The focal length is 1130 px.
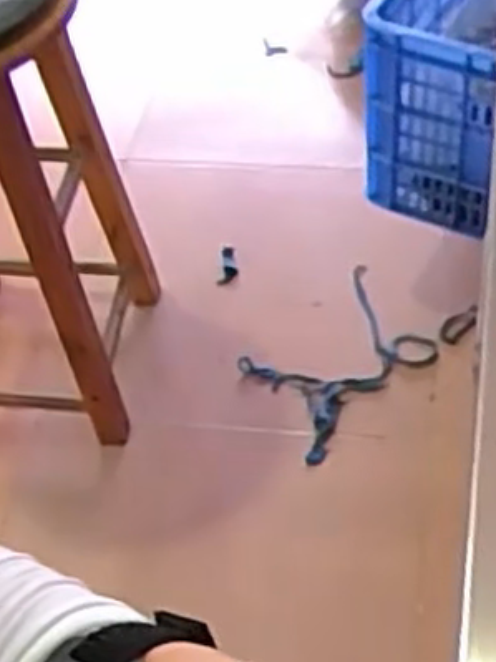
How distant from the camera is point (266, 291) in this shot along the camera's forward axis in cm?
166.6

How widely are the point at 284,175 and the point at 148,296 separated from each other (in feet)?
0.954

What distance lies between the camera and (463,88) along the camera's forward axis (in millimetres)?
1312

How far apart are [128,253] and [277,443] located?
1.196 ft

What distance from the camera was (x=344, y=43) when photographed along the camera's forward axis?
2.125 meters

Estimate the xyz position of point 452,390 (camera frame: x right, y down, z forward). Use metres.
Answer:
(0.272, 0.080, 1.502)

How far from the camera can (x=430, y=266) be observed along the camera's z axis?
1.607 meters

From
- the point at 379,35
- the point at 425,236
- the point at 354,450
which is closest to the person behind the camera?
the point at 379,35

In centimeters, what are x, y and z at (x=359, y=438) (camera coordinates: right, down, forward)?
(14.5, 14.1, 146.2)

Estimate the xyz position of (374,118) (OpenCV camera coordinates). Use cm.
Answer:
(15.7, -26.3, 142.5)

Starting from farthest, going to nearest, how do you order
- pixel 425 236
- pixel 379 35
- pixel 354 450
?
pixel 425 236
pixel 354 450
pixel 379 35

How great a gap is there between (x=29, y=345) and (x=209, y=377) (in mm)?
299

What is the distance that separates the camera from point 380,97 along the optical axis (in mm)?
1382

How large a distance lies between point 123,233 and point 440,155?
46.4cm

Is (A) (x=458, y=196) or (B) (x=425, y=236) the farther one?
(B) (x=425, y=236)

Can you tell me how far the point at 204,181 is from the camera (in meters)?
1.767

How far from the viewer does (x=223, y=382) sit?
1553mm

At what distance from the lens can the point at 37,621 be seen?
0.326 metres

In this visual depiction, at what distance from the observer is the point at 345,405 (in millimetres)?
1502

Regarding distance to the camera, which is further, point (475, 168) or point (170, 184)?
point (170, 184)

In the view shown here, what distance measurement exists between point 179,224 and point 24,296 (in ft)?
0.857

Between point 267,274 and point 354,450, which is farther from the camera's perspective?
point 267,274

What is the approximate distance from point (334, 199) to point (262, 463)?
44.2cm
